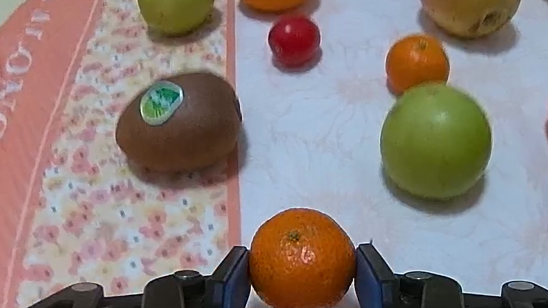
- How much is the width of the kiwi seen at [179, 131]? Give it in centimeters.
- 6.2 cm wide.
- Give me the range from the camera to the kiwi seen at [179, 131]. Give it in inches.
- Approximately 8.1 in.
